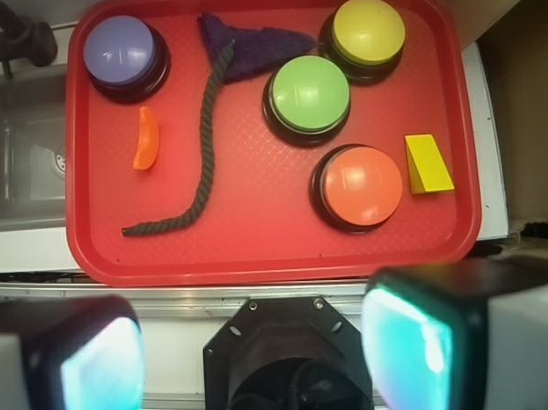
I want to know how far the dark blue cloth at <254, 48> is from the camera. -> 31.7 cm
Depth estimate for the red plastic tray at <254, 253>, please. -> 31.6 cm
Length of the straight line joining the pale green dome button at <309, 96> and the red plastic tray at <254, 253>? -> 16.7 cm
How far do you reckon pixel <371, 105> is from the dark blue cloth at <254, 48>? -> 14.2 cm
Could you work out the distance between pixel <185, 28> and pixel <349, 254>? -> 31.0 cm
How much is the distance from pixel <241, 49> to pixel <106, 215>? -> 22.9 cm
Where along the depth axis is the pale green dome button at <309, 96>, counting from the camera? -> 29.4 cm
